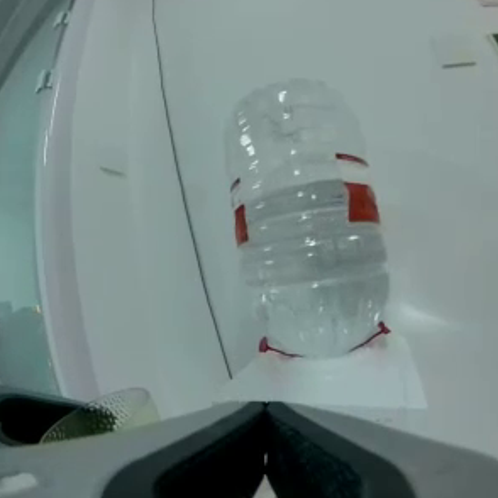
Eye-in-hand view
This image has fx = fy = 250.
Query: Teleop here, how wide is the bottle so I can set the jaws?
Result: The bottle is roughly 22.1 cm across.
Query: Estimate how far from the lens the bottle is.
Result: The estimated depth of the bottle from the camera is 33.9 cm.
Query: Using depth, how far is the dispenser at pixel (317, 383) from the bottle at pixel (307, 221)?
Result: The real-world distance between the dispenser and the bottle is approximately 22.9 cm.
